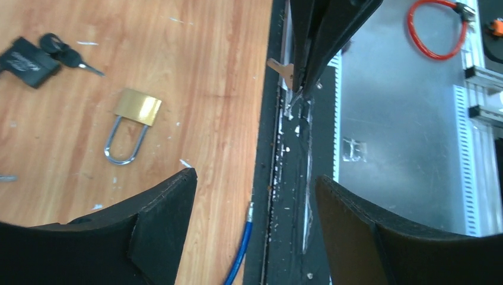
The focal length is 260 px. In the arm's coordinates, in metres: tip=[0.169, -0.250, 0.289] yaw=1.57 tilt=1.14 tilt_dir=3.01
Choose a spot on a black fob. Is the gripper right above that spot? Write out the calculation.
Black fob: at (22, 59)
Spot straight below the gripper: (208, 197)
Gap right in the picture: about -0.265 m
Gap up in the picture: about 0.172 m
Picture right, in the arm's axes = (cos(yaw), sin(yaw)) = (cos(1.57), sin(1.57)) = (0.001, 1.000)
Picture up, in the arm's axes = (-sin(yaw), cos(yaw)) = (-1.000, 0.001)
Move = gap right * picture right + gap up * picture up = -0.265 * (0.001, 1.000) + 0.172 * (-1.000, 0.001) = (-0.172, -0.265) m
Goal = tip + move = (0.169, -0.250) + (-0.172, -0.265) = (-0.003, -0.515) m
Length of the move = sqrt((-0.172)^2 + (-0.265)^2) = 0.316 m
Lined up (within 0.02 m)? 0.316 >= 0.02, so no
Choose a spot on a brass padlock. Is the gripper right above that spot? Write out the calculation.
Brass padlock: at (137, 107)
Spot straight below the gripper: (208, 197)
Gap right in the picture: about -0.118 m
Gap up in the picture: about 0.128 m
Picture right, in the arm's axes = (cos(yaw), sin(yaw)) = (cos(1.57), sin(1.57)) = (0.001, 1.000)
Picture up, in the arm's axes = (-sin(yaw), cos(yaw)) = (-1.000, 0.001)
Move = gap right * picture right + gap up * picture up = -0.118 * (0.001, 1.000) + 0.128 * (-1.000, 0.001) = (-0.128, -0.118) m
Goal = tip + move = (0.169, -0.250) + (-0.128, -0.118) = (0.041, -0.368) m
Length of the move = sqrt((-0.128)^2 + (-0.118)^2) = 0.174 m
Lined up (within 0.02 m)? 0.174 >= 0.02, so no
